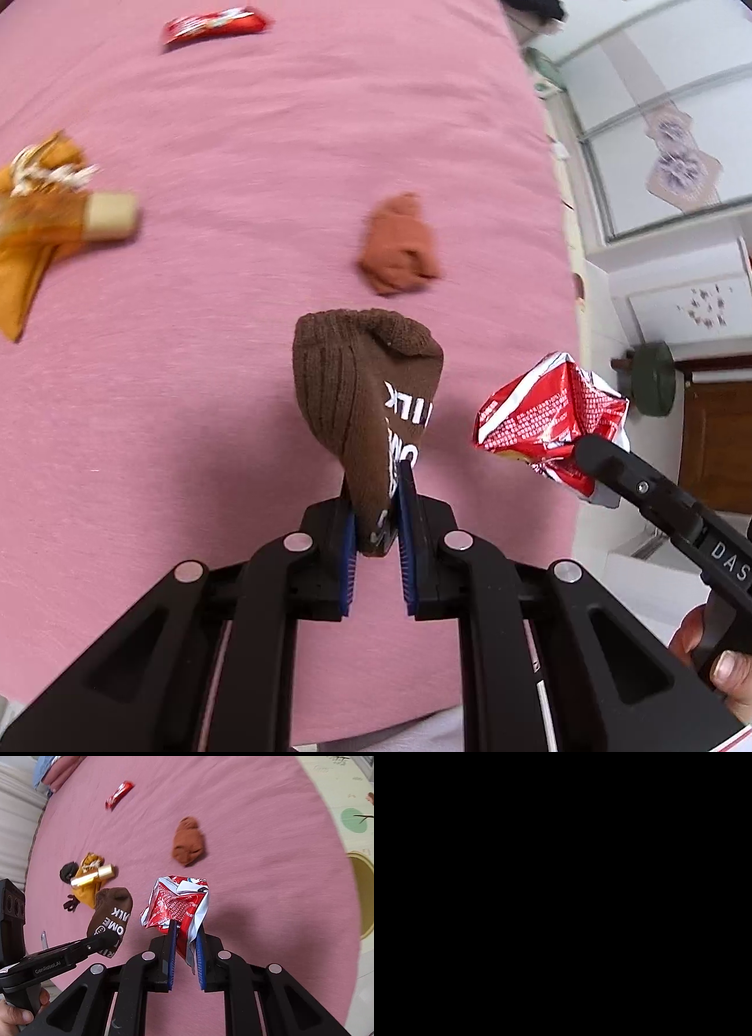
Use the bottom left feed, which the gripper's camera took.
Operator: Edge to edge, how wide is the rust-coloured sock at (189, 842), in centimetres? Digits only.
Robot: 5
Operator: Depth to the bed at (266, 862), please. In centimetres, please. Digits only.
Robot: 23
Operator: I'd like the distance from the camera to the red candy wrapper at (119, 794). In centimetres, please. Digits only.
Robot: 42
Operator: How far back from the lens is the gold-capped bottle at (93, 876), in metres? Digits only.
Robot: 0.36
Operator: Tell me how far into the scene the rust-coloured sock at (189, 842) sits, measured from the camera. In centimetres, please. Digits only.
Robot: 26
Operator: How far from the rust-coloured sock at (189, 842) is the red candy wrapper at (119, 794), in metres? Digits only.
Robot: 0.32
